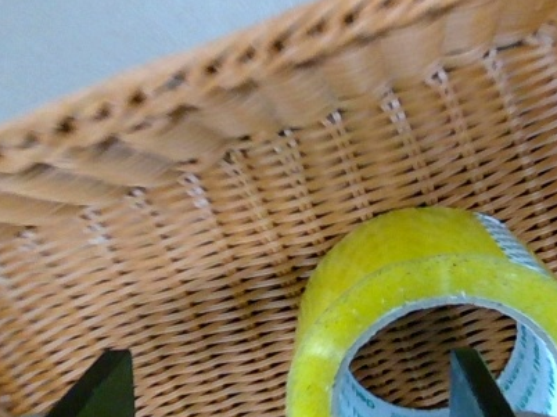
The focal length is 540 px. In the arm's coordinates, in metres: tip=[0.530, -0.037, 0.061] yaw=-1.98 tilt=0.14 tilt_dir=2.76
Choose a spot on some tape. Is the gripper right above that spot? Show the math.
Tape: at (410, 259)
Going straight down, the gripper lands at: (293, 361)
Offset right in the picture ≈ 0.035 m
Offset up in the picture ≈ 0.032 m
Picture right, in the arm's axes = (cos(yaw), sin(yaw)) = (cos(-1.98), sin(-1.98)) = (-0.398, -0.917)
Picture up, in the arm's axes = (-sin(yaw), cos(yaw)) = (0.917, -0.398)
Move = offset right * picture right + offset up * picture up = 0.035 * (-0.398, -0.917) + 0.032 * (0.917, -0.398) = (0.015, -0.045) m
Target = tip + move = (0.530, -0.037) + (0.015, -0.045) = (0.545, -0.082) m
Distance to move = sqrt(0.015^2 + (-0.045)^2) = 0.047 m
Lined up (within 0.02 m)? 0.047 >= 0.02, so no
